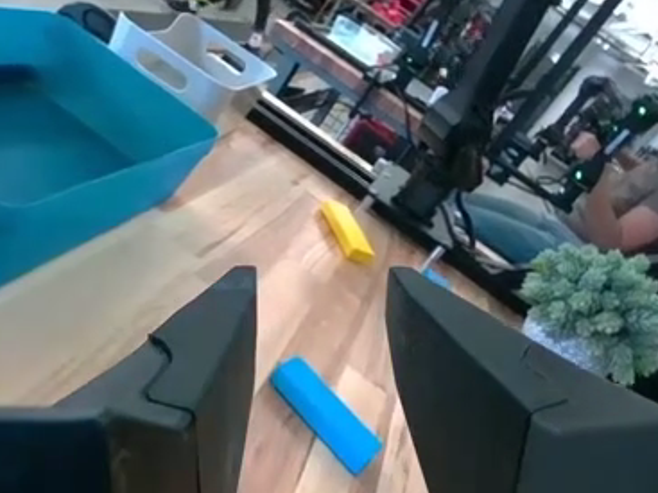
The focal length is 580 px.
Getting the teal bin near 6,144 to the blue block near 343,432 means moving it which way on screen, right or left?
right
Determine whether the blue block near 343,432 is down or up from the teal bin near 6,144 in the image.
down
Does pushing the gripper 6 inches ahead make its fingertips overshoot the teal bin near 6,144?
nope
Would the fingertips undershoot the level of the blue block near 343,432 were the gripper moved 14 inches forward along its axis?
nope
